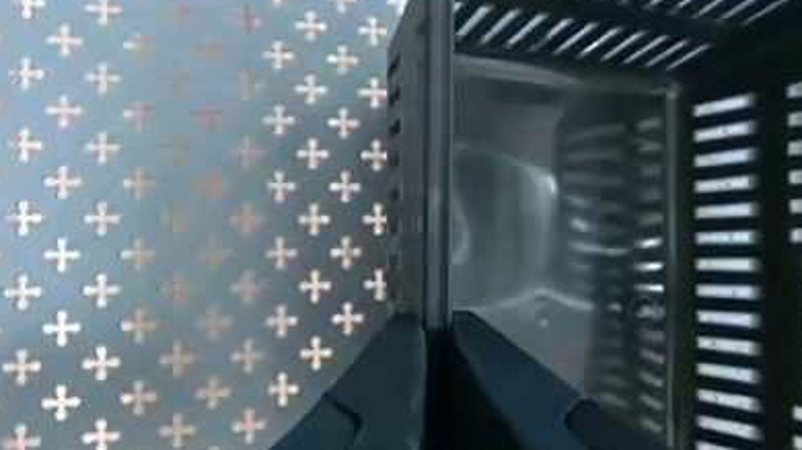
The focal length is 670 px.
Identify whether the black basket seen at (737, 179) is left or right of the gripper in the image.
right
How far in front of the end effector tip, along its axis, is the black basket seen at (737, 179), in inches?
3in
